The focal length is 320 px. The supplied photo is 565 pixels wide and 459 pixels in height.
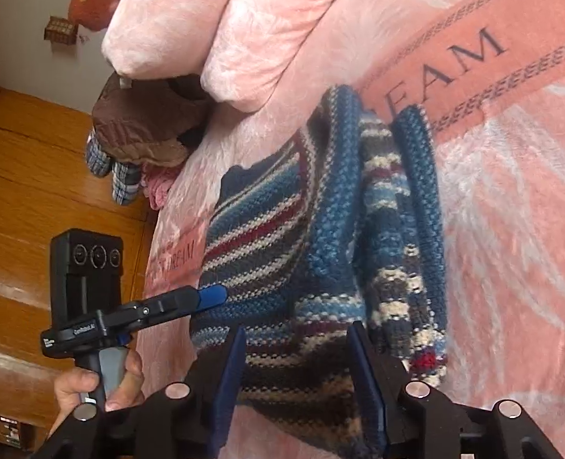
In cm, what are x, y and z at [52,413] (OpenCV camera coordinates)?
(-149.4, 113.2, 137.9)

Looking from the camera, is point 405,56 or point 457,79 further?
point 405,56

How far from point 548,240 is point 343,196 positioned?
0.387 feet

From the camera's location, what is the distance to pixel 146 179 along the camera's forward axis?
1152 millimetres

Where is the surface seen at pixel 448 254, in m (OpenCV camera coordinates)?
(0.104, 0.015, 0.180)

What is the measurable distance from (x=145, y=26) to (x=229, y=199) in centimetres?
36.3

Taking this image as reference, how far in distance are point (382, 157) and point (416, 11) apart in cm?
22.4

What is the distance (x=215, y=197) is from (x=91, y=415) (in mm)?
557

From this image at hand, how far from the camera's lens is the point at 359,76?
0.321 metres

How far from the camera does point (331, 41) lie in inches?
16.15

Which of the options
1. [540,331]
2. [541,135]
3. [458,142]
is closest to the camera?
[540,331]

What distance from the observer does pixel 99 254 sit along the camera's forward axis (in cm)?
26.6

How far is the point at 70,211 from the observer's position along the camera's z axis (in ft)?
6.281

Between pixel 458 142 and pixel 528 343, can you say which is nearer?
pixel 528 343

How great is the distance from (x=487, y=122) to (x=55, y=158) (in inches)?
102.43

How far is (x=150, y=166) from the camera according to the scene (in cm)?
107.0

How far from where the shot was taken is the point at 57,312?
0.716 ft

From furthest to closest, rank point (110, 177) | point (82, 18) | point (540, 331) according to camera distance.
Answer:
point (110, 177)
point (82, 18)
point (540, 331)

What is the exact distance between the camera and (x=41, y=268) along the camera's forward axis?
166.9 cm

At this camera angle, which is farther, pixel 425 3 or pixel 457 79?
pixel 425 3

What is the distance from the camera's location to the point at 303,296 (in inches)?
6.14

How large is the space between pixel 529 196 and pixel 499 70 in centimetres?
10.4

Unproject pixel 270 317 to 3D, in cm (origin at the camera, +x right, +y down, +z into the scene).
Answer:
(-0.8, 6.0, 21.4)
